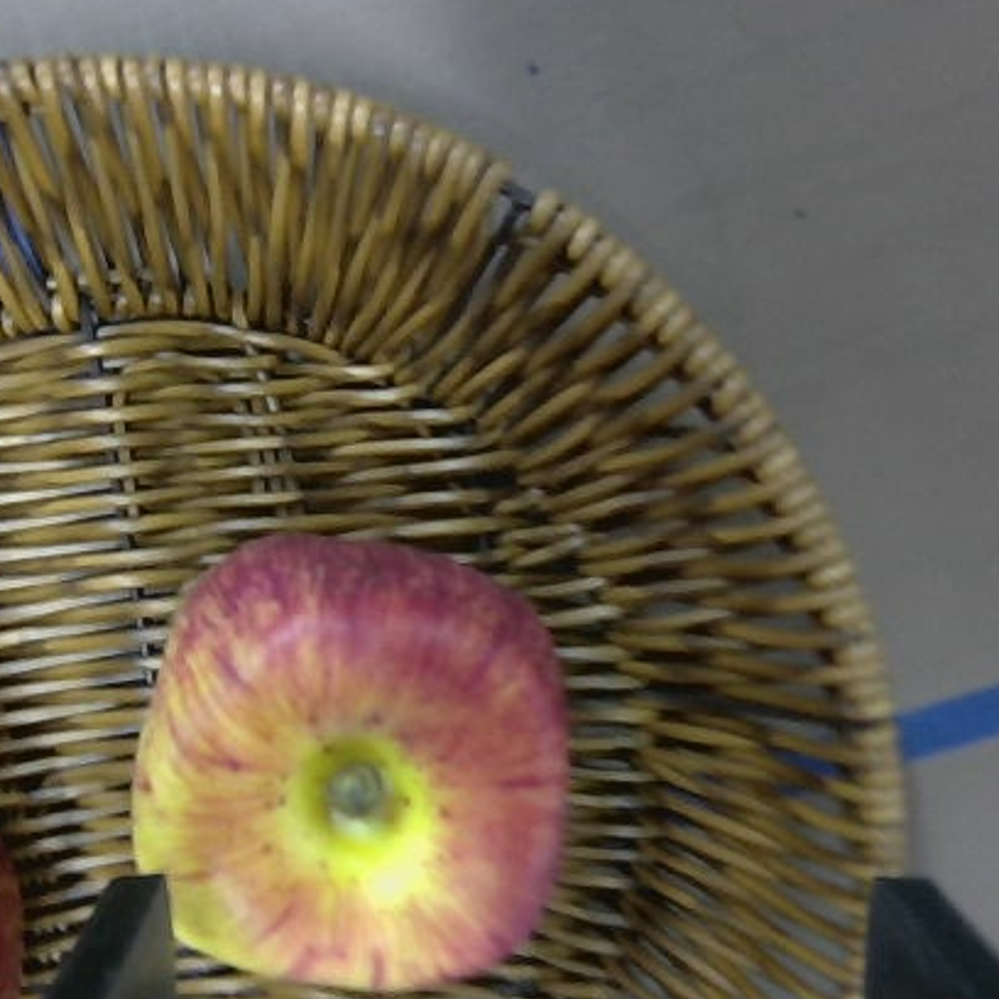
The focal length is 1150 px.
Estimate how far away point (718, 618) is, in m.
0.212
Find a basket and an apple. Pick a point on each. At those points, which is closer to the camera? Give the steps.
Basket: at (6, 341), depth ~ 22.7 cm
Apple: at (353, 767), depth ~ 17.6 cm
Compare the depths: 17.6 < 22.7
Closer: apple
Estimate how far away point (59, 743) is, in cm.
24.1
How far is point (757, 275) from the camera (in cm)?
22.2
